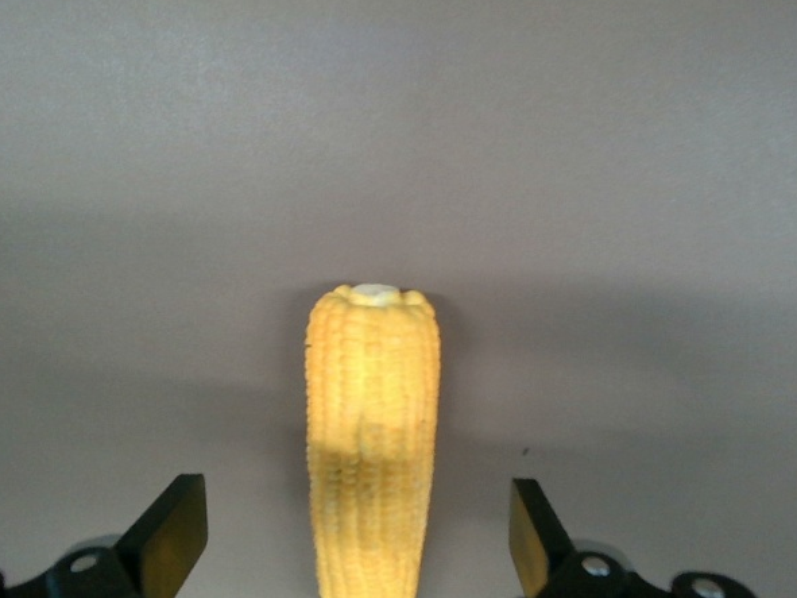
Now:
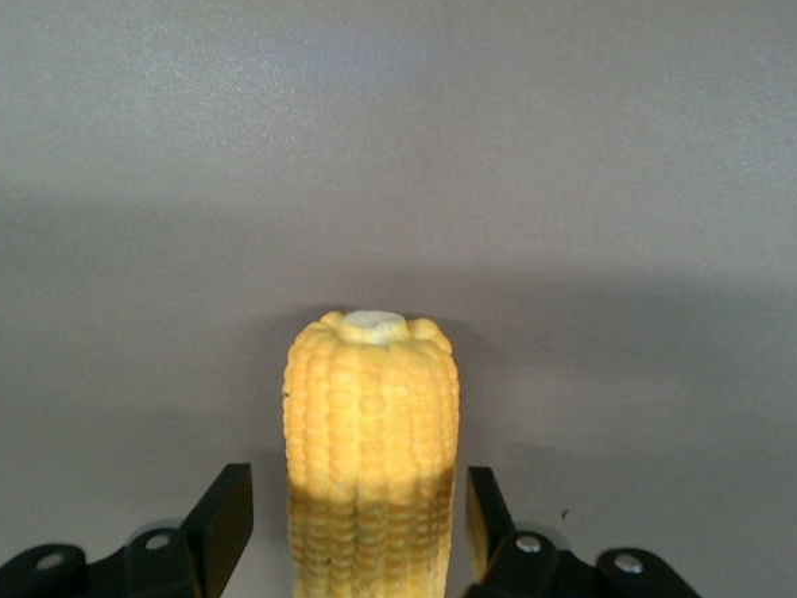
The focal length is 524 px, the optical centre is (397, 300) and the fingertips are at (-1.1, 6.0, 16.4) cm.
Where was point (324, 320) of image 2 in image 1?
[337, 291]
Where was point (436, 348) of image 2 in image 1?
[422, 312]
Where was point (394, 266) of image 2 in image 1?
[390, 250]
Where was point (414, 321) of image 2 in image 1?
[406, 292]
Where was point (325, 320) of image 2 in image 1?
[338, 291]
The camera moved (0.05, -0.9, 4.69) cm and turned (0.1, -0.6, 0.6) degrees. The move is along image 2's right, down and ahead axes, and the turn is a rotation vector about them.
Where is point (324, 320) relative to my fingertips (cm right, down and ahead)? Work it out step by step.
Match in image 1: (337, 291)
Lens distortion: small
With the camera's turn undone = (337, 291) rotated by (-0.1, 0.6, -0.6) degrees = (342, 293)
Parallax in y = 293 - 320 = -27 px
Pixels from centre = 293 - 300 = -7 px
Depth = (focal length * move down - pixels from centre * move ahead) / parallax = (524 * (-0.9) - (-7) * 4.69) / (-27) = (-471.6 - (-32.83)) / (-27) = -438.77 / (-27) = 16.3 cm
Right of the camera = (x - centre x) * depth / focal length = (324 - 397) * 16.3 / 524 = -2.3 cm
Down from the camera = (y - centre y) * depth / focal length = (320 - 300) * 16.3 / 524 = 0.6 cm
From the fingertips = (right, down, depth) - fingertips = (-2.3, 0.6, 16.3) - (-1.1, 6.0, 16.4) = (-1.2, -5.4, -0.1) cm
Between the fingers? no
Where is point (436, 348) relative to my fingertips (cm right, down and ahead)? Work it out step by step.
Match in image 1: (422, 312)
Lens distortion: small
With the camera's turn undone = (422, 312) rotated by (-0.1, 0.6, -0.6) degrees = (428, 313)
Parallax in y = 313 - 348 = -35 px
Pixels from centre = 313 - 300 = 13 px
Depth = (focal length * move down - pixels from centre * move ahead) / parallax = (524 * (-0.9) - 13 * 4.69) / (-35) = (-471.6 - 60.97) / (-35) = -532.57 / (-35) = 15.2 cm
Right of the camera = (x - centre x) * depth / focal length = (436 - 397) * 15.2 / 524 = 1.1 cm
Down from the camera = (y - centre y) * depth / focal length = (348 - 300) * 15.2 / 524 = 1.4 cm
From the fingertips = (right, down, depth) - fingertips = (1.1, 1.4, 15.2) - (-1.1, 6.0, 16.4) = (2.2, -4.6, -1.2) cm
Between the fingers? no
